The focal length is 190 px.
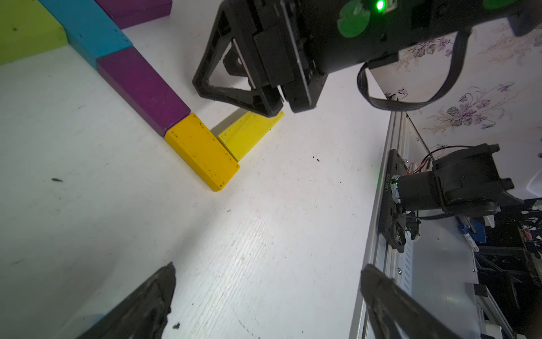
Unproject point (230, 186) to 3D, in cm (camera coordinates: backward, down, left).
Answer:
(-17.8, 1.7, 3.5)

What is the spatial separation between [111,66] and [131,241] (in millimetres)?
114

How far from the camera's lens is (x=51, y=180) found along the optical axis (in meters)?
0.112

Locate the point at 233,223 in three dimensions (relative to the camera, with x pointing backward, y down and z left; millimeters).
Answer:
(-171, 47, 31)

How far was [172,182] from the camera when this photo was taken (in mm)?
150

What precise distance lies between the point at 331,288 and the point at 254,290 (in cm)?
10.8

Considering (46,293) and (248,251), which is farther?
(248,251)

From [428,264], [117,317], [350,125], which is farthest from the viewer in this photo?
[428,264]

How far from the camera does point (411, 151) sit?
505 mm

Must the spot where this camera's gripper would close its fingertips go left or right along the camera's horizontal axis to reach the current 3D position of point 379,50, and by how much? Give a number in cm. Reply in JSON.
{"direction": "right", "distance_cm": 6.4}

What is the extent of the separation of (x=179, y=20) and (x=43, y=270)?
0.211 metres

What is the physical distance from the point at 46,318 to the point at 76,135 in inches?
3.80

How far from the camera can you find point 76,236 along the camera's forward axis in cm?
11.3

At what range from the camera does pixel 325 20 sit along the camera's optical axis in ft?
0.357

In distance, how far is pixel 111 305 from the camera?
114mm

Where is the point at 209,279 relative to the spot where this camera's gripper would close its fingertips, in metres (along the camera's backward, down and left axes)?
(-0.054, 0.032, 0.046)

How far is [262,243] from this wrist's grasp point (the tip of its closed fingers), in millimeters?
90

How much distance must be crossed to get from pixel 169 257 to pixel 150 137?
0.282 feet

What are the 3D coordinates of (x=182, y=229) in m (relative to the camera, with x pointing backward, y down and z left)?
(-0.146, 0.045, 0.066)

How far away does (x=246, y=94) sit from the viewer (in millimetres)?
148

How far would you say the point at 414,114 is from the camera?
0.565m

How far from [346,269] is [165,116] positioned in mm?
263

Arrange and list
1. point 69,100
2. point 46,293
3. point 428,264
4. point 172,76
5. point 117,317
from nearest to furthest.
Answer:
point 117,317 < point 46,293 < point 69,100 < point 172,76 < point 428,264

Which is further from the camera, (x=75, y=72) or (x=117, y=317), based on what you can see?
(x=75, y=72)

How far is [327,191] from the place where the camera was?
26.2cm

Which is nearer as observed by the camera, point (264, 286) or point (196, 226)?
point (196, 226)

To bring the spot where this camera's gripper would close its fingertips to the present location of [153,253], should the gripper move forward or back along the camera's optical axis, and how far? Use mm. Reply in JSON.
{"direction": "forward", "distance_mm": 37}
